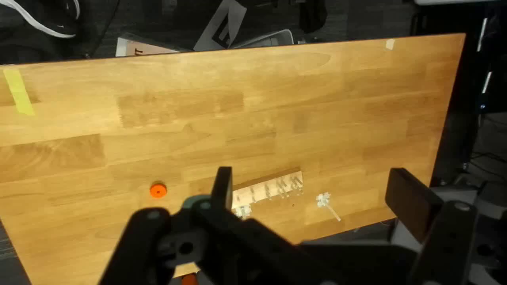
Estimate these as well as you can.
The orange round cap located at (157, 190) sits 27.1 inches from the camera.
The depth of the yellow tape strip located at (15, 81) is 20.9 inches.
